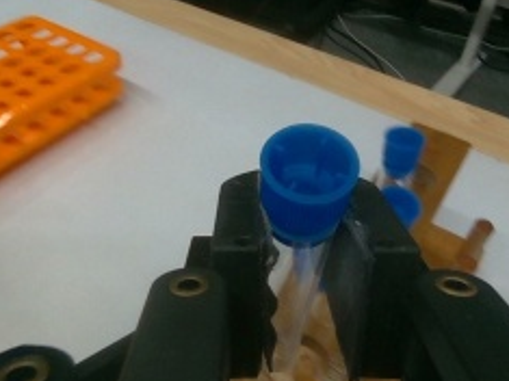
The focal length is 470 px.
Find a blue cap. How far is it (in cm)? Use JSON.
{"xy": [403, 146], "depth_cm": 19.2}
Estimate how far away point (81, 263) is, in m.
0.30
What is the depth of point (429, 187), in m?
0.23
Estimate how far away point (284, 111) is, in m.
0.42
